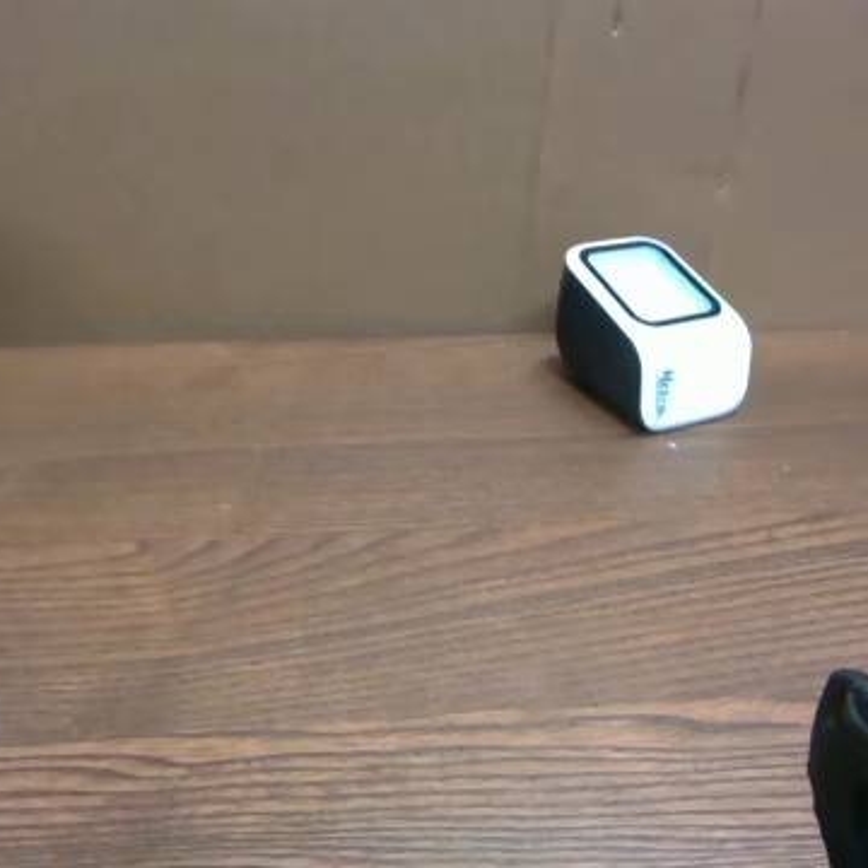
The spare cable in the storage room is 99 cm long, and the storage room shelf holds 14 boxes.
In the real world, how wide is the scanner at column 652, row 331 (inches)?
~5.7in
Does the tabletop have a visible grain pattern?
Yes, the tabletop has a visible grain pattern.
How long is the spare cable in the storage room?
The spare cable is 99 cm long.
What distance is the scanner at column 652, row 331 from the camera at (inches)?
~18.9in
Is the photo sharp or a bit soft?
The photo is a bit soft and blurry.
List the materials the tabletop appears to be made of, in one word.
Wood
